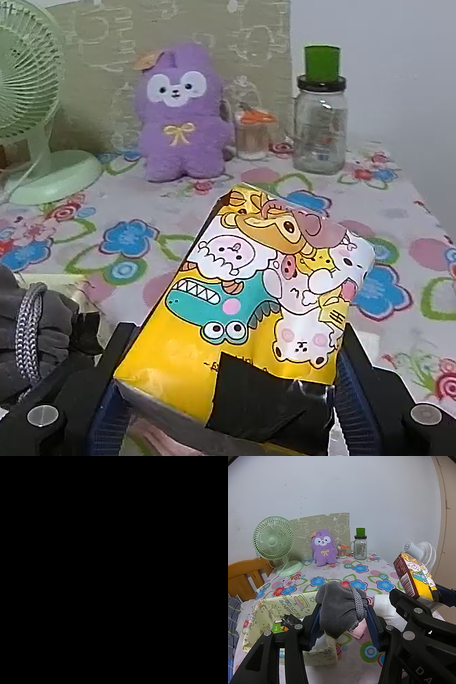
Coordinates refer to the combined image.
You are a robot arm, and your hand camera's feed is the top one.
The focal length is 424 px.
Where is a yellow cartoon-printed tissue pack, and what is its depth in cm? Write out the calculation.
Position in the image: (264, 312)
Edge pixels: (165, 290), (337, 369)
Apparent size = sqrt((337 - 165)^2 + (369 - 290)^2) = 189 px
True size: about 4.7 cm
Depth = focal length * true size / apparent size = 424 * 4.7 / 189 = 10.5 cm
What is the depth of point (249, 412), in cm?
8.6
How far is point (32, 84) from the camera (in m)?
0.496
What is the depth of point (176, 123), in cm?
61.8
